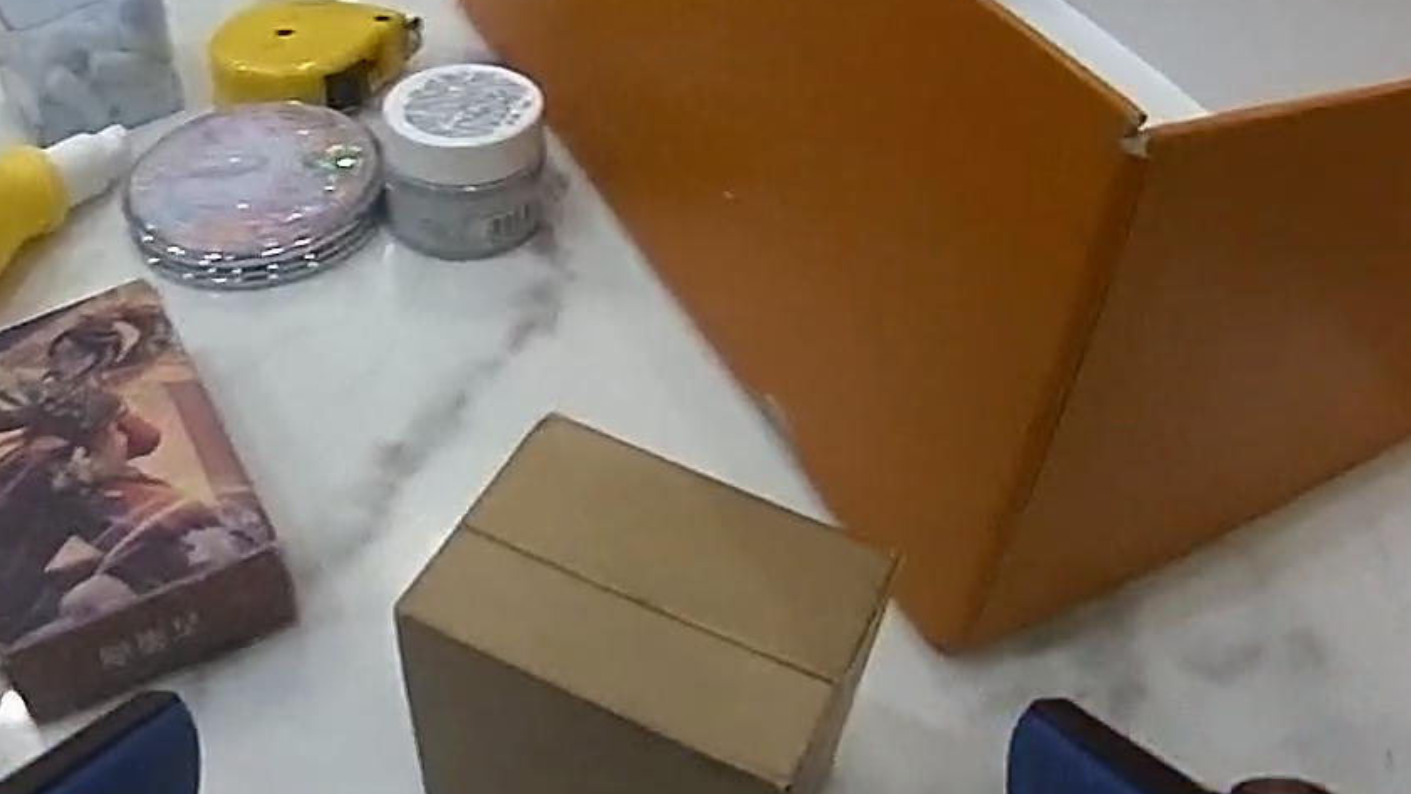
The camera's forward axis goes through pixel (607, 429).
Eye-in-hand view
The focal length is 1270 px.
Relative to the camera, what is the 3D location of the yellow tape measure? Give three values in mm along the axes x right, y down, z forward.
(-89, -104, 349)

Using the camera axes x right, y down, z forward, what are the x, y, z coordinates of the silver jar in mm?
(-35, -59, 294)

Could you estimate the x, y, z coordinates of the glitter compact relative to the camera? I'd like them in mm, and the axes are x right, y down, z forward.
(-89, -56, 312)

